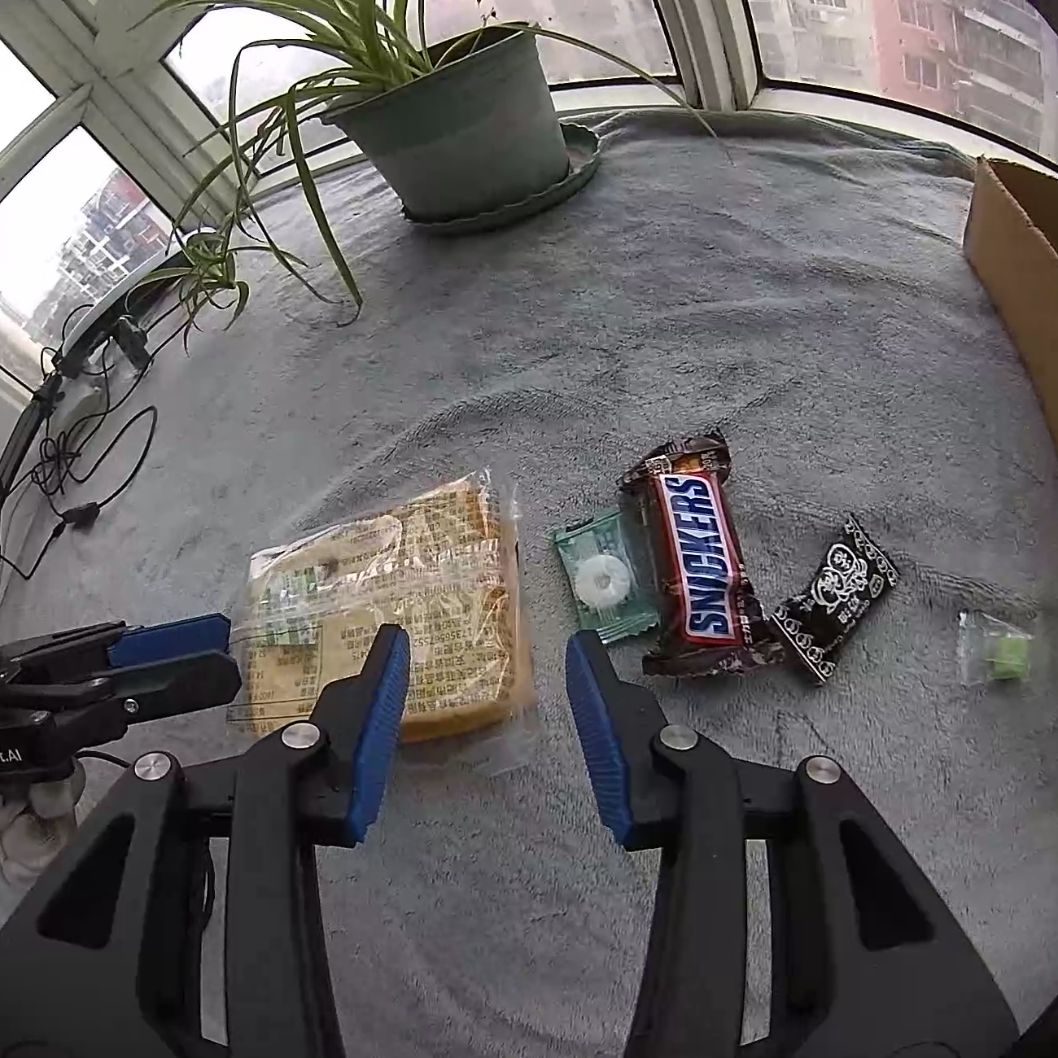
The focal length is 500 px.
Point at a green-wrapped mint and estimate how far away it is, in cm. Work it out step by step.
Pixel: (601, 578)
Edge pixels: (573, 590), (636, 567)
Span in the image = √((636 - 573)² + (590 - 567)²) = 67 px
Real span ≈ 2.2 cm
Distance from the camera = focal length × real span / span in the image = 500 × 2.2 / 67 = 16.4 cm
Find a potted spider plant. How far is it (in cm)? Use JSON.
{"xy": [469, 122], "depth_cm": 21.5}
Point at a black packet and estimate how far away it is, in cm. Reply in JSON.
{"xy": [841, 593], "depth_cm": 11.8}
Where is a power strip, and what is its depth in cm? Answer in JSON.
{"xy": [132, 345], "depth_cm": 43.0}
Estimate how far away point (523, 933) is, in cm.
11.8
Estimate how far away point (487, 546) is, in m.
0.150
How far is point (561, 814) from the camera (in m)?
0.133
